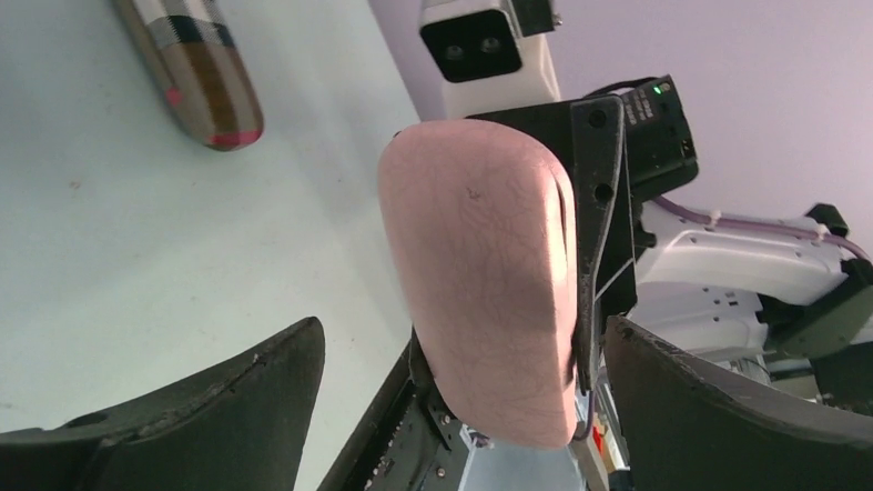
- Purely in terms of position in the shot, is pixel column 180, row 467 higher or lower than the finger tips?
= lower
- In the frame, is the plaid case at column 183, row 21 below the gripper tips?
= no
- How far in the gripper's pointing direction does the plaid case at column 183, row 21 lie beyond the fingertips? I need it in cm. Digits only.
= 24
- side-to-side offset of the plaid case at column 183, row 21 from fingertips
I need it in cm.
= 18 to the left
